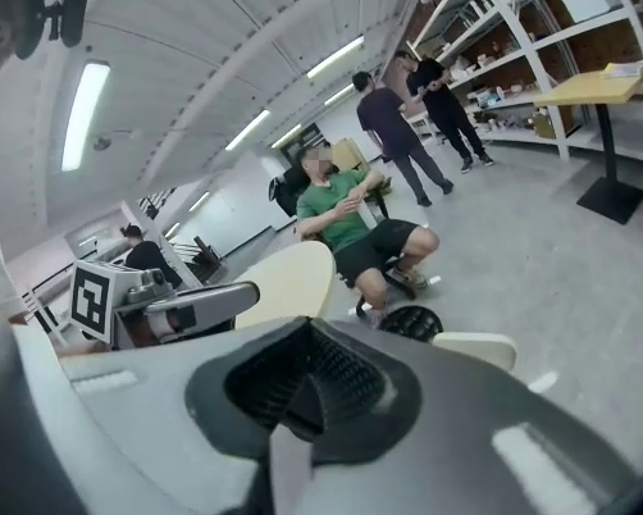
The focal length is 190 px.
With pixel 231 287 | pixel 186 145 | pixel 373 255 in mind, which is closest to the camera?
pixel 231 287

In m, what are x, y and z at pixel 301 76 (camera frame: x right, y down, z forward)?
(-0.353, -3.427, 2.712)

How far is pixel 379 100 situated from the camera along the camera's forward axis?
1397mm

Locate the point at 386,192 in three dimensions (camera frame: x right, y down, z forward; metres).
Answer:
(1.084, -1.049, 3.003)

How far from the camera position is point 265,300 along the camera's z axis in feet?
2.244

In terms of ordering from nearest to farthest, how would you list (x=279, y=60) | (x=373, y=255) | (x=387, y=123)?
(x=373, y=255), (x=387, y=123), (x=279, y=60)

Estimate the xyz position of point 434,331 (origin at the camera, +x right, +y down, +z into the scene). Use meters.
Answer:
(0.446, 0.302, 0.707)

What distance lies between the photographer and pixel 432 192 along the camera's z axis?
205.9cm

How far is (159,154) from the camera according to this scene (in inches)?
84.21

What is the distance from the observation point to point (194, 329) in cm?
13.5

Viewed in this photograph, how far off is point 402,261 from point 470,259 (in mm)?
474

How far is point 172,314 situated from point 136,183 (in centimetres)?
402.8

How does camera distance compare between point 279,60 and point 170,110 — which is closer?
point 170,110

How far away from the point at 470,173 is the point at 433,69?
47.68 inches

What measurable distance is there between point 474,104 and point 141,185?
550.3cm

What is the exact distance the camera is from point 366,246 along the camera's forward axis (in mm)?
1041

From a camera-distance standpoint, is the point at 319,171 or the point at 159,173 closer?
the point at 319,171

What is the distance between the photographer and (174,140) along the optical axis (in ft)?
6.620

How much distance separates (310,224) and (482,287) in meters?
1.022

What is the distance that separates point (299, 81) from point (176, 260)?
3.864 metres

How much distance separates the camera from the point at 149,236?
2.289 m

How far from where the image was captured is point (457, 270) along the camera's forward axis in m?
1.106

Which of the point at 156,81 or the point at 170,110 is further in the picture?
the point at 170,110
